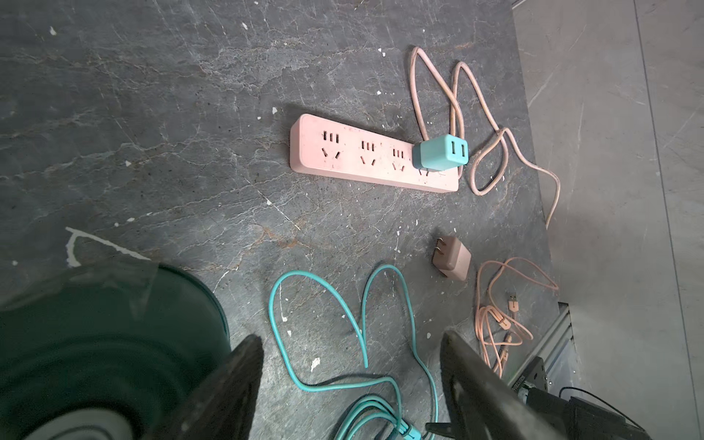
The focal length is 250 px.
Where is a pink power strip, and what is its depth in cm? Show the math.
Position in the image: (333, 150)
Edges: (370, 182), (378, 134)
Size in the image = √((378 - 370)² + (182 - 134)²) = 49 px
Actual size ≈ 4.7 cm
Distance = focal length · actual size / size in the image = 250 · 4.7 / 49 = 24.0 cm
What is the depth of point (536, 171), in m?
0.574
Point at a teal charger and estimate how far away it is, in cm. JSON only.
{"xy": [443, 153], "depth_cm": 24.6}
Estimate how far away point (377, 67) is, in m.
0.300
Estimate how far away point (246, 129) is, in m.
0.205
